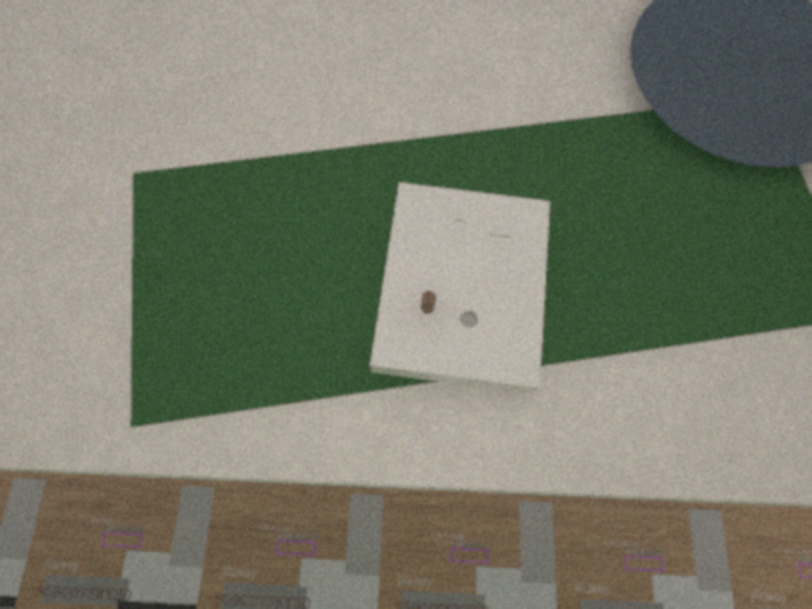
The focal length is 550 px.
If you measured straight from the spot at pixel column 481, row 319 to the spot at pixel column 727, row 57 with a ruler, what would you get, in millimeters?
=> 417
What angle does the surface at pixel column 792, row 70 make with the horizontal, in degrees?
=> 0
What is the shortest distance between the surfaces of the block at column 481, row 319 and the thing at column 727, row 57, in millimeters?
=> 161
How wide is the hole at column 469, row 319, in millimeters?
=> 16
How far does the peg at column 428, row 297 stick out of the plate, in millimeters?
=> 25
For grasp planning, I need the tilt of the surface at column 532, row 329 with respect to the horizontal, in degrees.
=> 0
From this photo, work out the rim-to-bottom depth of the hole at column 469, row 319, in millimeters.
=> 11
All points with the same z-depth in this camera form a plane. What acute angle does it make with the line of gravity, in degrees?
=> 71
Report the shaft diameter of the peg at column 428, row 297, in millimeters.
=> 12
